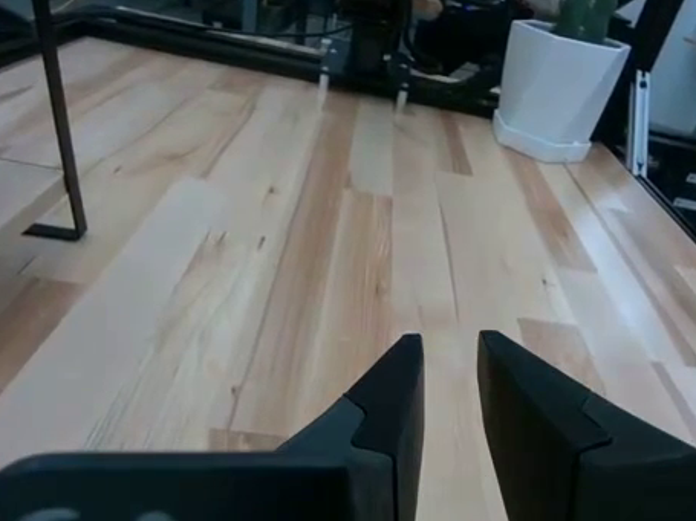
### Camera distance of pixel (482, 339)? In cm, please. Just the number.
10.2

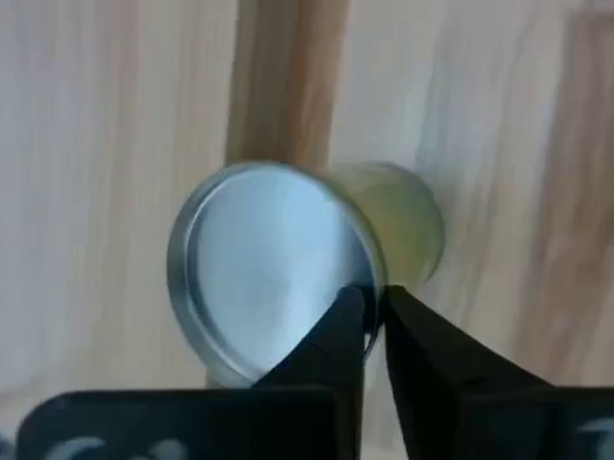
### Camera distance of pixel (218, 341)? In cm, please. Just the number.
12.6

